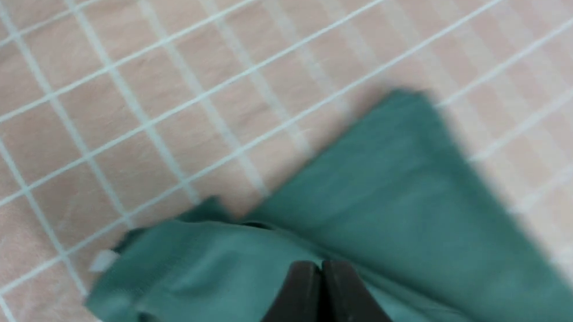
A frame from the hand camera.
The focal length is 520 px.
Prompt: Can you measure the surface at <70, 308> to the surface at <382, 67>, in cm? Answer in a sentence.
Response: Measured in 3D, the distance from the surface at <70, 308> to the surface at <382, 67> is 25.6 centimetres.

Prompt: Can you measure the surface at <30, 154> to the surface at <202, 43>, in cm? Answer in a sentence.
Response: Measured in 3D, the distance from the surface at <30, 154> to the surface at <202, 43> is 13.0 centimetres.

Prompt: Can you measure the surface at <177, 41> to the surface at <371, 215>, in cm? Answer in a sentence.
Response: Measured in 3D, the distance from the surface at <177, 41> to the surface at <371, 215> is 17.6 centimetres.

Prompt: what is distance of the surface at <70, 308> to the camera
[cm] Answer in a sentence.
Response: In camera coordinates, the surface at <70, 308> has a depth of 30.5 centimetres.

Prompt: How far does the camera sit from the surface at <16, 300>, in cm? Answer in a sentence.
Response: From where the picture was taken, the surface at <16, 300> is about 30.3 centimetres away.

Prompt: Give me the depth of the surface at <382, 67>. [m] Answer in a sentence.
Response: Looking through the camera, the surface at <382, 67> is about 0.378 metres away.

